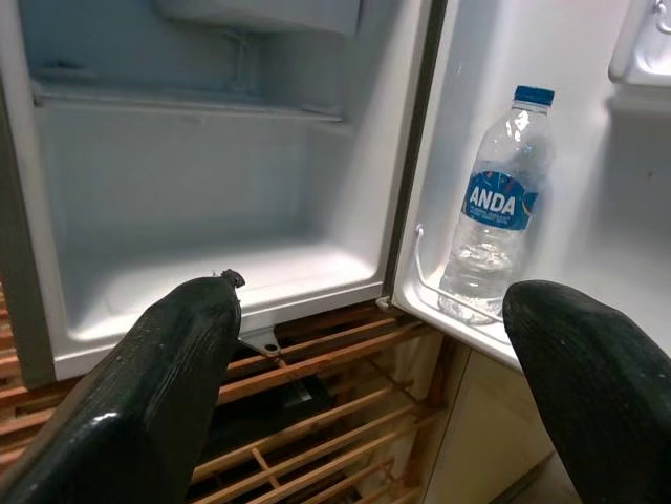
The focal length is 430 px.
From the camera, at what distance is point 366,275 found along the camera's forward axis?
52.5 centimetres

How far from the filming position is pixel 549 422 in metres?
0.082

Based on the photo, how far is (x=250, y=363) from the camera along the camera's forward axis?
0.421 meters

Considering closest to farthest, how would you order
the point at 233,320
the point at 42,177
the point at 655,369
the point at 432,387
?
the point at 655,369 → the point at 233,320 → the point at 42,177 → the point at 432,387

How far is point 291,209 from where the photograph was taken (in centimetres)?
64.9

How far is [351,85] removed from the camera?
52.5 centimetres

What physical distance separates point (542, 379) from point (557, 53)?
1.295 feet

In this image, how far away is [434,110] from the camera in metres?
0.407

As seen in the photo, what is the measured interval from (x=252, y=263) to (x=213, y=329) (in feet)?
1.532

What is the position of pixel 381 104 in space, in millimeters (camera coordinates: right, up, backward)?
(47, 166, -481)

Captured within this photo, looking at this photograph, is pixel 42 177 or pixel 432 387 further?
pixel 432 387

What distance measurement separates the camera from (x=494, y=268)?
1.391ft

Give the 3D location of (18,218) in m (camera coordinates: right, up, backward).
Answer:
(-0.221, 0.022, -0.292)

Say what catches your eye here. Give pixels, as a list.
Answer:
- clear plastic bottle [493,221]

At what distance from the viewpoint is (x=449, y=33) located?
0.384m

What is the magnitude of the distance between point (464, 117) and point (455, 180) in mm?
63

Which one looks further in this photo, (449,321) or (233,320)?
(449,321)

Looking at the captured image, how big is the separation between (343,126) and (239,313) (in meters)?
0.487
